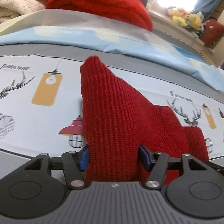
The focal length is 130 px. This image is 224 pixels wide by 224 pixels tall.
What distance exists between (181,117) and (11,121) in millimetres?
492

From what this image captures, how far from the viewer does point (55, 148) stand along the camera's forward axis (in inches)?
9.21

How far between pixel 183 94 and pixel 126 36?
39.6 cm

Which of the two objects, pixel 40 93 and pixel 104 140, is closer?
pixel 104 140

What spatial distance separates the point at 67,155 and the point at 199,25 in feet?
5.179

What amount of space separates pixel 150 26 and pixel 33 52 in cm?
58.5

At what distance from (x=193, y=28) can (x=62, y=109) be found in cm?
147.9

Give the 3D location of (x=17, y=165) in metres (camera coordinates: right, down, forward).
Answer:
(-0.189, 0.104, 0.188)

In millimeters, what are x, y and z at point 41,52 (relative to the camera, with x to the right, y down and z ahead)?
(-259, -218, 383)

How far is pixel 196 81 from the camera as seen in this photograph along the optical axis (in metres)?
0.589

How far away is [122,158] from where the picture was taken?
0.116 m

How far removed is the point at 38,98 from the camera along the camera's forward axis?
28.4 centimetres

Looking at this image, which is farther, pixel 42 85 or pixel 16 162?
pixel 42 85

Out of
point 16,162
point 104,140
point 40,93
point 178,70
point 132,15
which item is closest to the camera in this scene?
point 104,140

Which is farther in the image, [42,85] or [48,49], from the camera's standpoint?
[48,49]

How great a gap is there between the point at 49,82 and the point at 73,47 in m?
0.210

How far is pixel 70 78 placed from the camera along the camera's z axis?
349 mm

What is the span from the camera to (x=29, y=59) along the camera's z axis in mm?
349

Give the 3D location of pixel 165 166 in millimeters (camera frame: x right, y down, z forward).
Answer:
(36, 37, 77)

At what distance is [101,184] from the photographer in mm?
60

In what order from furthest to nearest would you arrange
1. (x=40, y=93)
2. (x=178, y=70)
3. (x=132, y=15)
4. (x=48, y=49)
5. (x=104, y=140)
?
(x=178, y=70), (x=132, y=15), (x=48, y=49), (x=40, y=93), (x=104, y=140)

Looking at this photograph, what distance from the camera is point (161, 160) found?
0.086 metres

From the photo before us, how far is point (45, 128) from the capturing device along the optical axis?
0.250 meters
